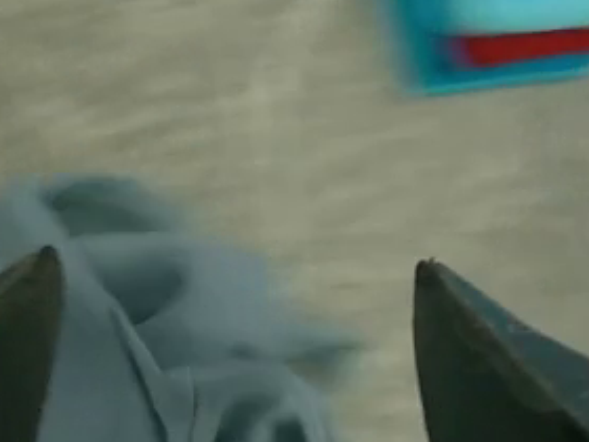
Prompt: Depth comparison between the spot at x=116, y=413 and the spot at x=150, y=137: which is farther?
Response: The spot at x=150, y=137.

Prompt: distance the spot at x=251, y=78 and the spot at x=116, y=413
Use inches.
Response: 9.0 inches.

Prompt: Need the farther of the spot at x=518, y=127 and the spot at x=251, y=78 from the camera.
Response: The spot at x=518, y=127.

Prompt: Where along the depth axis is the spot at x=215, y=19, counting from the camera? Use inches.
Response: 20.0 inches.

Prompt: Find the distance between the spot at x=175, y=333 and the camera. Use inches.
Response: 16.8 inches.

